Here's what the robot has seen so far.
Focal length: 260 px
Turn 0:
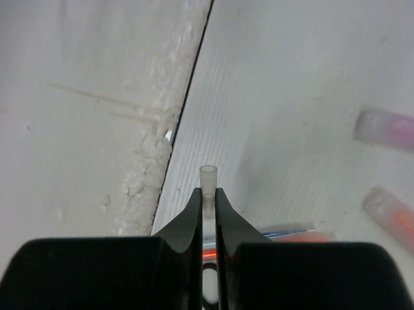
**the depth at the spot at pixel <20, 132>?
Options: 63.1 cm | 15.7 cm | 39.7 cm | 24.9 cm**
24.9 cm

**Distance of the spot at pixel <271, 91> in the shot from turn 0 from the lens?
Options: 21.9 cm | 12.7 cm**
21.9 cm

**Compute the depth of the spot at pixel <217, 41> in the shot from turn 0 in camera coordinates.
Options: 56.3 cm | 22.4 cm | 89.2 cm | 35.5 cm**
22.4 cm

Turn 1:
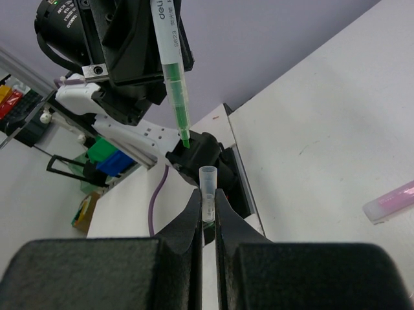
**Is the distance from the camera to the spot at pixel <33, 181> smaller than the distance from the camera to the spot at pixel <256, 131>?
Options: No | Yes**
No

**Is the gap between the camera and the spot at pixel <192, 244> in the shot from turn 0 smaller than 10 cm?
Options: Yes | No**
Yes

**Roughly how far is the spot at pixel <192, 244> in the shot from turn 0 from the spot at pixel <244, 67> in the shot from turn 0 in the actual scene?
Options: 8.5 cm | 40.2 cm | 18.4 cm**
18.4 cm

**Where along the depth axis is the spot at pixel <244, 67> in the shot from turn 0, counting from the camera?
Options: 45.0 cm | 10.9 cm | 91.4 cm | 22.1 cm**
22.1 cm

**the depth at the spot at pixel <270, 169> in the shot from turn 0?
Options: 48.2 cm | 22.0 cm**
22.0 cm

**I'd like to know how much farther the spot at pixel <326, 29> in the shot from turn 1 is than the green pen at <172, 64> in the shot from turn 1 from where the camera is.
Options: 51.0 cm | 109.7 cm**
51.0 cm

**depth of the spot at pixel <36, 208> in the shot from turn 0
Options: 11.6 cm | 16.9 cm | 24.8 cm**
24.8 cm

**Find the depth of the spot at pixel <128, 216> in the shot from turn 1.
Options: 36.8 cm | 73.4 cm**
73.4 cm

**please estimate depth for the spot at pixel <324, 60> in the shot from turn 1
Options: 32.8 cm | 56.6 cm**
56.6 cm

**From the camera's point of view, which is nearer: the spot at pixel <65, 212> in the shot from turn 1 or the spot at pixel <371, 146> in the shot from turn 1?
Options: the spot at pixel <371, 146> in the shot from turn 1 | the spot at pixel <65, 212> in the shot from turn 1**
the spot at pixel <371, 146> in the shot from turn 1

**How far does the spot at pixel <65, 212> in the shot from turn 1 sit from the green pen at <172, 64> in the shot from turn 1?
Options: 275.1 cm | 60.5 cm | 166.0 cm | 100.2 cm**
275.1 cm

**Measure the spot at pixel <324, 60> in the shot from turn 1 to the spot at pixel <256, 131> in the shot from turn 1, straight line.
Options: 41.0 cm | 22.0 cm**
22.0 cm

